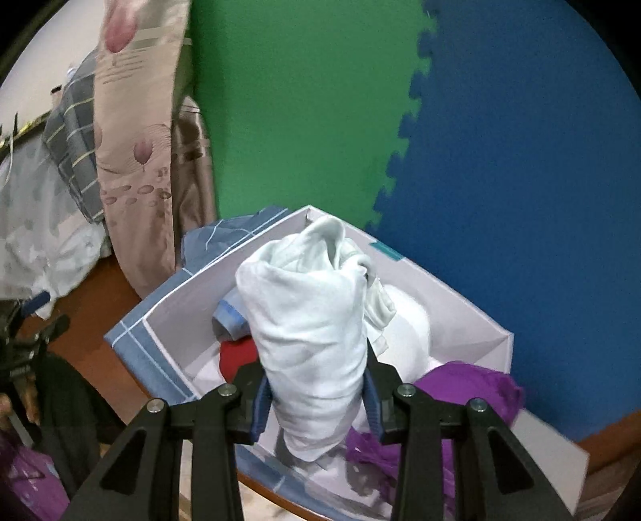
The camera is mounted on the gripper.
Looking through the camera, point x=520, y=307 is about 31.5 centimetres away.
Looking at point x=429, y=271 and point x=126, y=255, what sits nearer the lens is point x=429, y=271.
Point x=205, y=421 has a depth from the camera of 6.2 centimetres.
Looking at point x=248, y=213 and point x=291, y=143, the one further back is point x=248, y=213.
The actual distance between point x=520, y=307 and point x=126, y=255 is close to 100.1 centimetres.
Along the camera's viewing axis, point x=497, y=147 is 22.7 centimetres out.
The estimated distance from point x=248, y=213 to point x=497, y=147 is 58.3 centimetres.
